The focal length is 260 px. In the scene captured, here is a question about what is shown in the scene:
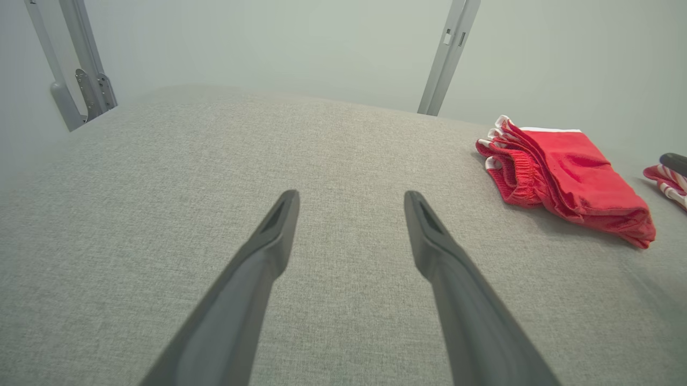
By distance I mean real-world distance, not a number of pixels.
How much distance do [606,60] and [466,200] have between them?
882 millimetres

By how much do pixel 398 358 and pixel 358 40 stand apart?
0.702 m

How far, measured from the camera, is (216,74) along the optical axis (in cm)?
69.4

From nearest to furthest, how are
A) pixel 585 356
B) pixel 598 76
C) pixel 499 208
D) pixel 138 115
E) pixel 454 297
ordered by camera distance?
pixel 454 297, pixel 585 356, pixel 499 208, pixel 138 115, pixel 598 76

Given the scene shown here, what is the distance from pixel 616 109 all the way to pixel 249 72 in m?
1.183

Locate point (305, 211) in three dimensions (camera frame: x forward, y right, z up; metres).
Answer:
(0.233, -0.034, -0.022)

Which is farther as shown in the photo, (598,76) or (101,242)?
(598,76)

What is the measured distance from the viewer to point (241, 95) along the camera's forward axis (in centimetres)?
40.3

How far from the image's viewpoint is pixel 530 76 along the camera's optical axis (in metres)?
0.758

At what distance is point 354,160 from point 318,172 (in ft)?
0.166

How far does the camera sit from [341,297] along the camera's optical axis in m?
0.183

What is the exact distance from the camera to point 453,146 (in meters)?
0.373

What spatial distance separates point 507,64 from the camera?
28.83 inches

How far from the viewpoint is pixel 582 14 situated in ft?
2.136

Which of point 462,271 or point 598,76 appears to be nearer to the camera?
point 462,271

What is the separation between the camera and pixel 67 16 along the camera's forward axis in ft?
1.859

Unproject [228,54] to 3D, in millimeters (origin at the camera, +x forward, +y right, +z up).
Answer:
(666, -298, 341)

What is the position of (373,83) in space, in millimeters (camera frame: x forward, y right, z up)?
(748, 83, 295)

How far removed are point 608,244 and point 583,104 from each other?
2.715 ft

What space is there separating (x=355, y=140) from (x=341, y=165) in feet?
0.204

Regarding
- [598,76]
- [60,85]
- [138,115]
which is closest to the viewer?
[138,115]

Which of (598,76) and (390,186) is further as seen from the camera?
(598,76)

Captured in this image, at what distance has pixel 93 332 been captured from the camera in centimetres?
14.4
